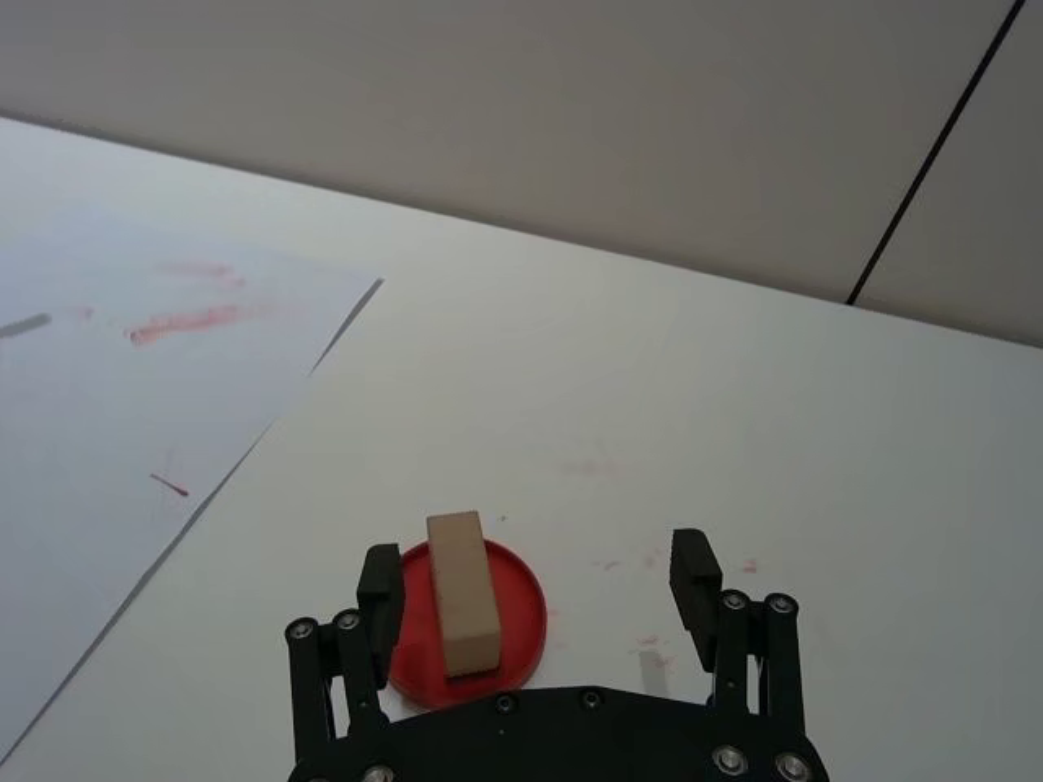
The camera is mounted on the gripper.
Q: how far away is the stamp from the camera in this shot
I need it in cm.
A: 20.1
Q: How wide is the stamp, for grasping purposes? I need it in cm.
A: 1.8
